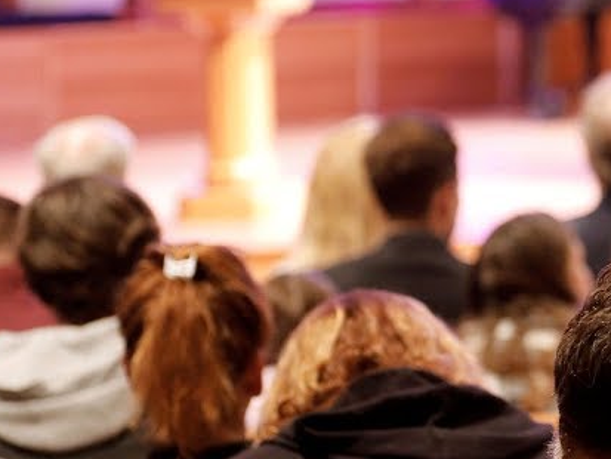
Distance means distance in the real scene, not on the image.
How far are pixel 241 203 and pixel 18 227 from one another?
169 inches

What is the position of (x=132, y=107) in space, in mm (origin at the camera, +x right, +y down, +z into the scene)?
(-1022, -723, 13599)

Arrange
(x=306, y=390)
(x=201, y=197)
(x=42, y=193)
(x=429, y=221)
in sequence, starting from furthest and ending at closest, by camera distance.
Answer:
1. (x=201, y=197)
2. (x=429, y=221)
3. (x=42, y=193)
4. (x=306, y=390)

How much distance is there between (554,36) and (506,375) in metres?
10.5

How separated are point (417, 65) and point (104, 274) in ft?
35.4

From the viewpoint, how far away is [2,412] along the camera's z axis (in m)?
3.53

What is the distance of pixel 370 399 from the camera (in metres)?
2.79

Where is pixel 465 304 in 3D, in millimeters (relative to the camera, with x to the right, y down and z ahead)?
(349, 164, 4927)

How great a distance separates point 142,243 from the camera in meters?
3.92

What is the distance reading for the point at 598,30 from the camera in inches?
526

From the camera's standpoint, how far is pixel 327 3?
47.8 ft

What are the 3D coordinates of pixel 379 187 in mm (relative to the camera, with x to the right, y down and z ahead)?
(167, -96, 5100)

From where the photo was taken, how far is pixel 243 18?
342 inches

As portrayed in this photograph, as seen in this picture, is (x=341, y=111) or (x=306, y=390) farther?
(x=341, y=111)

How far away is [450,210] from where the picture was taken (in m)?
5.15

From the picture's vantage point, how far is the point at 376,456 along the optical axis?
276 centimetres

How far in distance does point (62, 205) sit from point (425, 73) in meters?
10.8

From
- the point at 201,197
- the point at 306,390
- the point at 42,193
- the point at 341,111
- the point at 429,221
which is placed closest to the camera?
the point at 306,390

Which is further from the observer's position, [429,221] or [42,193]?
[429,221]

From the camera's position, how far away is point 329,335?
9.96 ft

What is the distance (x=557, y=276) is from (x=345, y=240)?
128 cm

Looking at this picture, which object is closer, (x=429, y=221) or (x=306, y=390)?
(x=306, y=390)

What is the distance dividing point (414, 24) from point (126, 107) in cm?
210
